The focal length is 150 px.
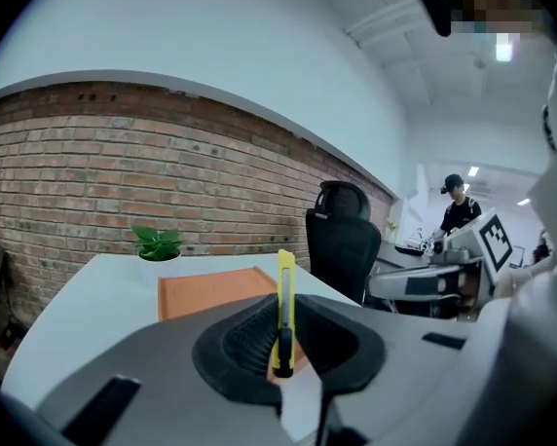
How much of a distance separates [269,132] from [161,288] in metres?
0.84

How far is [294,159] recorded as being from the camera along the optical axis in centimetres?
87.9

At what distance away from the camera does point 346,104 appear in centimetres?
85.6

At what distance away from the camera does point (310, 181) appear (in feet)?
3.23

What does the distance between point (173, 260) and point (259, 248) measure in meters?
0.58

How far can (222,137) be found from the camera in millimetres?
636

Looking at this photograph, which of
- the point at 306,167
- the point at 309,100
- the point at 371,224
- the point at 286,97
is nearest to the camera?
the point at 371,224

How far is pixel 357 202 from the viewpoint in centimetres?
56.0

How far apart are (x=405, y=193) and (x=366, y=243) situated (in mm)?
2222

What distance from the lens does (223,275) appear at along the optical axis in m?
0.34

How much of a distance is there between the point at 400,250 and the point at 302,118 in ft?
5.20

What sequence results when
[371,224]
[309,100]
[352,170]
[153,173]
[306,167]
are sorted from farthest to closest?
[352,170]
[306,167]
[309,100]
[153,173]
[371,224]

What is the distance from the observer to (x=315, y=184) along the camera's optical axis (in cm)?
102.1

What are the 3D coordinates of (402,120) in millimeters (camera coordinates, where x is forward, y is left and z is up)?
(1614, -1983, 1675)

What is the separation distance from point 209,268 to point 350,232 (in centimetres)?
55.4

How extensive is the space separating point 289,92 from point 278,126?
7.96 inches

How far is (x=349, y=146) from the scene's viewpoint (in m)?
0.95

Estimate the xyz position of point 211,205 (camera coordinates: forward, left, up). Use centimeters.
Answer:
(68.1, 32.4, 8.2)

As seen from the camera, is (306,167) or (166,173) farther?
(306,167)

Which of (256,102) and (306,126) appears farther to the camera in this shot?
(306,126)

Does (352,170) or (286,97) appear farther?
(352,170)

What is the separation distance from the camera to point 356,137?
98.8 centimetres

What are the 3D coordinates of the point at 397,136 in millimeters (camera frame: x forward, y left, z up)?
(1532, -1678, 1234)
